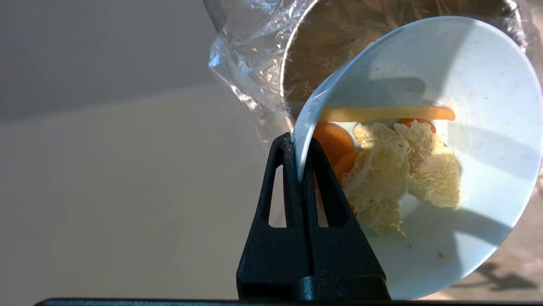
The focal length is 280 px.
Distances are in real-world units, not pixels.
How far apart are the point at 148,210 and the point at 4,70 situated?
0.16 meters

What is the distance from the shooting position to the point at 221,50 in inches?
11.01

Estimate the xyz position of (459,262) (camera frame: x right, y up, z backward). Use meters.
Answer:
(0.097, -0.054, -0.140)

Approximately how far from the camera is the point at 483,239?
0.460ft

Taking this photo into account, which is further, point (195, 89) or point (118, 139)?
point (195, 89)

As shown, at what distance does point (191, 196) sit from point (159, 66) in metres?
0.18

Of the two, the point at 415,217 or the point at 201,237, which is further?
the point at 201,237

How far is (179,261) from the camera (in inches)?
11.14

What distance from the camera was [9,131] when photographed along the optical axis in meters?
0.20

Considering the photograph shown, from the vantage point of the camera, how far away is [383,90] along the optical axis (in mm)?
156

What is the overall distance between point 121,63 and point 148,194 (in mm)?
154

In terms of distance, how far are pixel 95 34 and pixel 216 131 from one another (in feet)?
0.62

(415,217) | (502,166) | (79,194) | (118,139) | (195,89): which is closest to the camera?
(502,166)

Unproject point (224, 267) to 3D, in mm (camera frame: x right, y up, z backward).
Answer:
(-57, -133, -331)

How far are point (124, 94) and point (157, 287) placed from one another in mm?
203

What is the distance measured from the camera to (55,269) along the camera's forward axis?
0.644 ft

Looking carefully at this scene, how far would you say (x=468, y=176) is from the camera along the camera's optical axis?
153mm

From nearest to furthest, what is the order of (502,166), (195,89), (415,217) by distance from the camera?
(502,166), (415,217), (195,89)

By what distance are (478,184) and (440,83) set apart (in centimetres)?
5.9

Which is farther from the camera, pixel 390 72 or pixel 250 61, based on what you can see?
pixel 250 61

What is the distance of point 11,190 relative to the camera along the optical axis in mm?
191

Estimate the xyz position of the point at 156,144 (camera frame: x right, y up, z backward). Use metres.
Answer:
(-0.130, 0.015, -0.312)

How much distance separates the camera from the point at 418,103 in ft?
0.52
